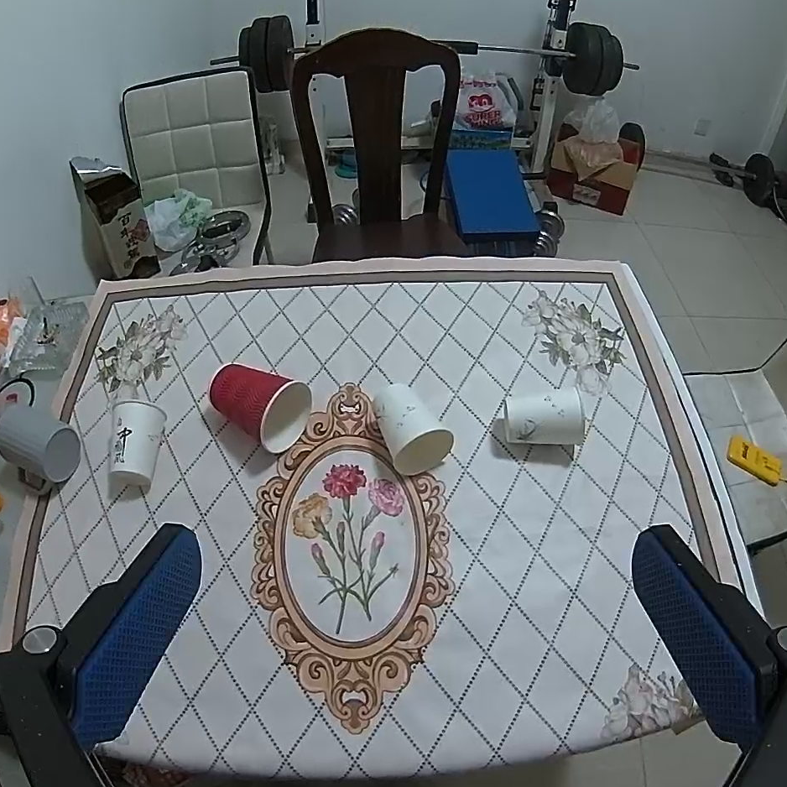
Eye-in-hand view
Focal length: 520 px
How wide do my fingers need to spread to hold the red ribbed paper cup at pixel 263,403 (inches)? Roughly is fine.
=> 3 inches.
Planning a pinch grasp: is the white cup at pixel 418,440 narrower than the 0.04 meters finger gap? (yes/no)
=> No.
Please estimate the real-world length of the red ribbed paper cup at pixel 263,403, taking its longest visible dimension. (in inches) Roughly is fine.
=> 5 inches.
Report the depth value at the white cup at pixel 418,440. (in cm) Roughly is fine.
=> 56 centimeters.
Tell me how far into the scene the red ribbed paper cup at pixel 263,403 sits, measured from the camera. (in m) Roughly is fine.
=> 0.56 meters.
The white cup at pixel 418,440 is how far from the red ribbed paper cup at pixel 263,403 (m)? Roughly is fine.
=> 0.18 meters.
